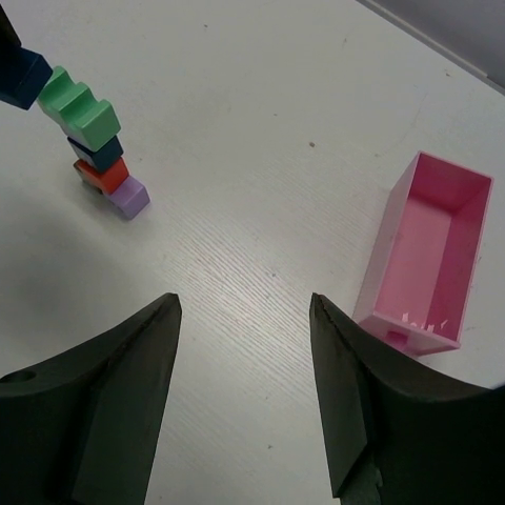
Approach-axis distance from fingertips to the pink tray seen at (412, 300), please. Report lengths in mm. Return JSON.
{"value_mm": 145}
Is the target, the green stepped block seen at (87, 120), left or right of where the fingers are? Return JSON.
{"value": "left"}
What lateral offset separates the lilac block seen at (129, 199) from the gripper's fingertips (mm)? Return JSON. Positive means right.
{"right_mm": -122}
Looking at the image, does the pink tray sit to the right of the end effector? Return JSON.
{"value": true}
